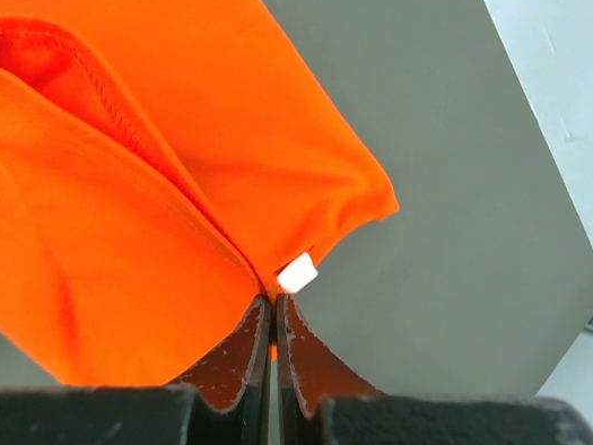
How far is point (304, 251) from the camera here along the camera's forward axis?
11.60 inches

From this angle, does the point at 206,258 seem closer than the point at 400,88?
Yes

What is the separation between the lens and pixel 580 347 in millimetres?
517

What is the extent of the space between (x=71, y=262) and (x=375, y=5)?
0.809 feet

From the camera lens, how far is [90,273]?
0.229 metres

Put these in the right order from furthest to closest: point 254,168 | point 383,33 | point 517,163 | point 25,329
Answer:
point 517,163
point 383,33
point 254,168
point 25,329

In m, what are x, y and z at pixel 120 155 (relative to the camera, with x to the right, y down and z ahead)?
(-0.085, -0.032, 0.213)

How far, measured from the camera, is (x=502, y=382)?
41.9cm

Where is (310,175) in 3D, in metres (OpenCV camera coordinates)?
(0.008, -0.030, 0.284)

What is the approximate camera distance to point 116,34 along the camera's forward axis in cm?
22.6

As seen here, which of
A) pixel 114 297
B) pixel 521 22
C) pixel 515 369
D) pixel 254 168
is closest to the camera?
pixel 114 297

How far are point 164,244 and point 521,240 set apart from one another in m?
0.317

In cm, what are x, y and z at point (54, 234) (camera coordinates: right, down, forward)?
(-12.2, 0.6, 21.9)

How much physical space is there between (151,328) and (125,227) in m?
0.059

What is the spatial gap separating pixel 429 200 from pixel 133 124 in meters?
0.224

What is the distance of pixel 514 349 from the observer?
419mm

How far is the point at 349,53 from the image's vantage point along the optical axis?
294 mm

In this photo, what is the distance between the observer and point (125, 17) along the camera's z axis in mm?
227

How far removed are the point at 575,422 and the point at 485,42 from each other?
372 mm

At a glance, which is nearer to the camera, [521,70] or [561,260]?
[521,70]

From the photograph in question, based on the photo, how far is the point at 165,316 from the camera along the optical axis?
249mm

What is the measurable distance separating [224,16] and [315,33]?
0.061 meters

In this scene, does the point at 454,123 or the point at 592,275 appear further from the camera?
the point at 592,275
